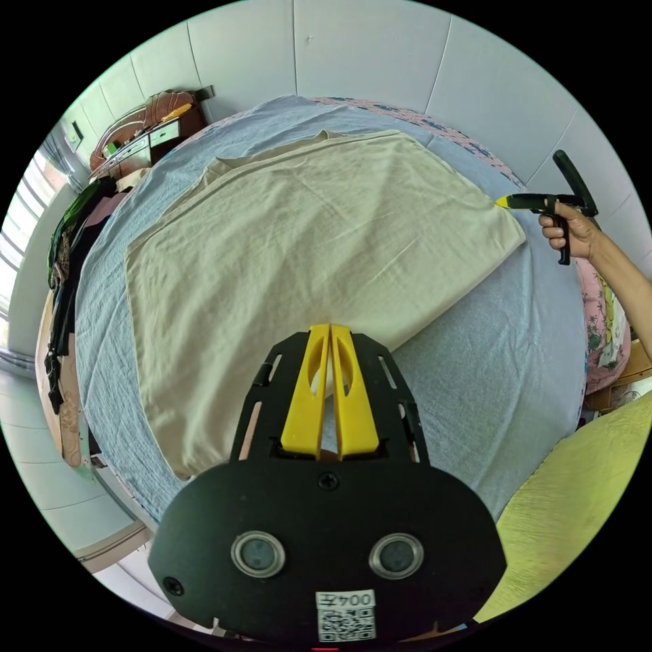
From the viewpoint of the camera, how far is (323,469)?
0.161 ft

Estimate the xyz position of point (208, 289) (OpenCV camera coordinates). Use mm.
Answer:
(-164, -59, 230)

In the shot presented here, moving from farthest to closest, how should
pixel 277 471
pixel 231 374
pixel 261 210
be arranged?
pixel 261 210 → pixel 231 374 → pixel 277 471

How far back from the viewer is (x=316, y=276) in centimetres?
23.7

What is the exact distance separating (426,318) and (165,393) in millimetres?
355

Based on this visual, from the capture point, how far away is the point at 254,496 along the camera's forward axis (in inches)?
1.59

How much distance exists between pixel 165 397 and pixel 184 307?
12.6 cm

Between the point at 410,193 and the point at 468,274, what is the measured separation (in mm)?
196

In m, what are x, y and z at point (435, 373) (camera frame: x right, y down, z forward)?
(0.139, 0.053, 0.223)

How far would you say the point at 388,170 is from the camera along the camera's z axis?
0.32 m

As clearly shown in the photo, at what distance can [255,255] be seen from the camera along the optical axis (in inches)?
9.57

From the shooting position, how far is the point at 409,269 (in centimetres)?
25.0

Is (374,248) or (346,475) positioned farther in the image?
(374,248)

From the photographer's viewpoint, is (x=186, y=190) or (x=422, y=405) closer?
(x=422, y=405)

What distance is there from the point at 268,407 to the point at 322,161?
0.47 meters

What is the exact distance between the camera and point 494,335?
233 mm

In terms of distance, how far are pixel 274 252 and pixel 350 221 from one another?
0.12 metres

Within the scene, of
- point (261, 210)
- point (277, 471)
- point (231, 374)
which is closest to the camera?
point (277, 471)

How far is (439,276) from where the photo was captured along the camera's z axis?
0.25 meters

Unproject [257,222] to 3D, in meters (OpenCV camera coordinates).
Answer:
(-0.110, -0.171, 0.258)

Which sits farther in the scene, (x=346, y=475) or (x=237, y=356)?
(x=237, y=356)

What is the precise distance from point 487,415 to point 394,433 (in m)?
0.27

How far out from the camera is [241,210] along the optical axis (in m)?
0.27
